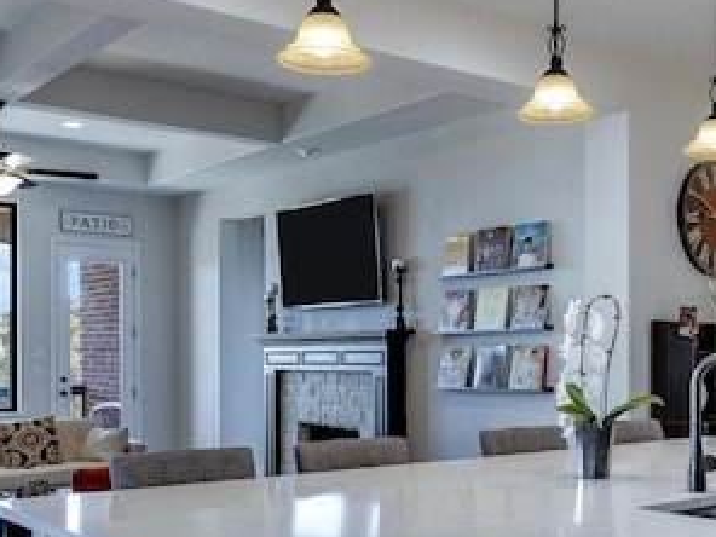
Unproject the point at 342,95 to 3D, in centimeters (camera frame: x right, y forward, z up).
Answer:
(-9, 673, 112)

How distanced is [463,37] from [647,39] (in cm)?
107

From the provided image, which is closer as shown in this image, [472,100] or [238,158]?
[472,100]

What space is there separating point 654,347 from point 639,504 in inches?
124

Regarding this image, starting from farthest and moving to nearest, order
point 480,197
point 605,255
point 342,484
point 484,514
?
point 480,197, point 605,255, point 342,484, point 484,514

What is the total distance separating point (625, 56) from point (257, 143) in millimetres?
2919

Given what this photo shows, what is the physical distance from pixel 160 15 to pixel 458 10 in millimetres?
1442

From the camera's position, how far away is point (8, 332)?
9453 mm

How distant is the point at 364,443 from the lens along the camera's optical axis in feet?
11.1

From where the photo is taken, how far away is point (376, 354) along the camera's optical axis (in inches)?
288

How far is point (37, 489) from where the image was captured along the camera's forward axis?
5.00m

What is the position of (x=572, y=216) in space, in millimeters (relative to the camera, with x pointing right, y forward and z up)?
(1304, 6097, 316)

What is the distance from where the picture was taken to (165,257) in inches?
404

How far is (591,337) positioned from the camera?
298cm

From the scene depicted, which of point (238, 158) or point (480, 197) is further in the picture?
point (238, 158)

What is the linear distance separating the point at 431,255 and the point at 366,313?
34.5 inches

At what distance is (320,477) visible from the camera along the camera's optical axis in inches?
116

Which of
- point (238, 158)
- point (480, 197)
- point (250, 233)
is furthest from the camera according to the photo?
point (250, 233)

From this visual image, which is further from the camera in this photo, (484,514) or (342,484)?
(342,484)

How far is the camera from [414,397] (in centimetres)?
721

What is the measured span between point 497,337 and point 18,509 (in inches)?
179

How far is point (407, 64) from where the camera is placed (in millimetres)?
4731

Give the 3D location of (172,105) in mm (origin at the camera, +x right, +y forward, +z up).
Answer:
(-1218, 7013, 1077)
